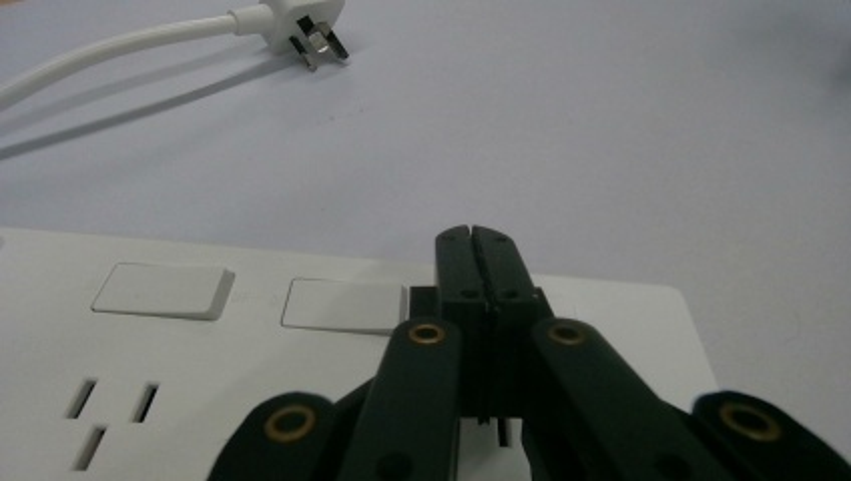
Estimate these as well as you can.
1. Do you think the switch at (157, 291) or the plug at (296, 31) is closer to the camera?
The switch.
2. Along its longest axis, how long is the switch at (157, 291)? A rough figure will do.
30 mm.
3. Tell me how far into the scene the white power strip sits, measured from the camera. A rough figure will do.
91 mm.
